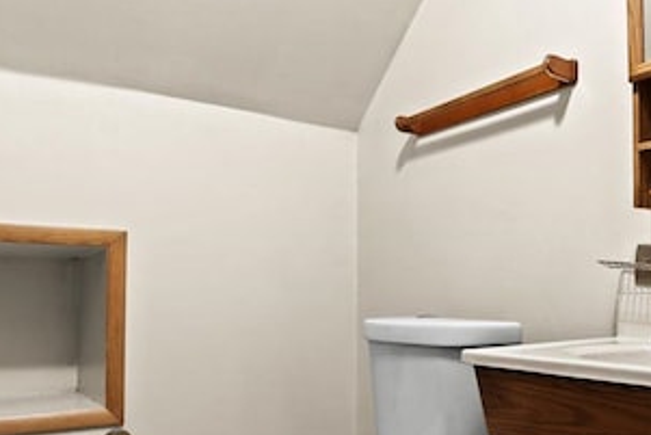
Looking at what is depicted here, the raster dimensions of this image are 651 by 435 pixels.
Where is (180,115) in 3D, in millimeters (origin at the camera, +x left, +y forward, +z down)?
(439, 2142, -303)

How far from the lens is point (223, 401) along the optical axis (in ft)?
6.83

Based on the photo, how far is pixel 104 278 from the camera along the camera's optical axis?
78.0 inches

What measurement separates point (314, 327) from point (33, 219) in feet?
3.05

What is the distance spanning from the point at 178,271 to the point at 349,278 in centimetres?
62

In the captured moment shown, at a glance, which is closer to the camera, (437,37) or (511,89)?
(511,89)

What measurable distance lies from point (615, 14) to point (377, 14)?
2.80ft

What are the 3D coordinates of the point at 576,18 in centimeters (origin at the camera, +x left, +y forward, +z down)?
(-62, 160, -48)

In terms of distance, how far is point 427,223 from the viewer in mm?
2051

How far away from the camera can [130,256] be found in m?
2.00

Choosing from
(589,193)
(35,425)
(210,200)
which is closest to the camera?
(589,193)

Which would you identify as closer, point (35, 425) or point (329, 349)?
point (35, 425)

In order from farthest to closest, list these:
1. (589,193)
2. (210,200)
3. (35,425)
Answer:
(210,200)
(35,425)
(589,193)

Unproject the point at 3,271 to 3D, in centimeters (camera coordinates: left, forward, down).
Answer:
(101, 218, 19)

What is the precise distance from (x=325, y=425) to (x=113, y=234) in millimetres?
951

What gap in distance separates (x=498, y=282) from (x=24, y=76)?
142 centimetres

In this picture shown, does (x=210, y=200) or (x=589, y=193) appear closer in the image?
(x=589, y=193)

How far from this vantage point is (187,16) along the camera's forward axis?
2014mm

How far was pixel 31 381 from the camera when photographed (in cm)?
217

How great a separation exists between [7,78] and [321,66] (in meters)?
0.91

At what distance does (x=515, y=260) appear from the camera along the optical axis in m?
1.71

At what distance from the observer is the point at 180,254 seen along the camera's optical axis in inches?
81.8

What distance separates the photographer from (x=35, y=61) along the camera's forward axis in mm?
1946
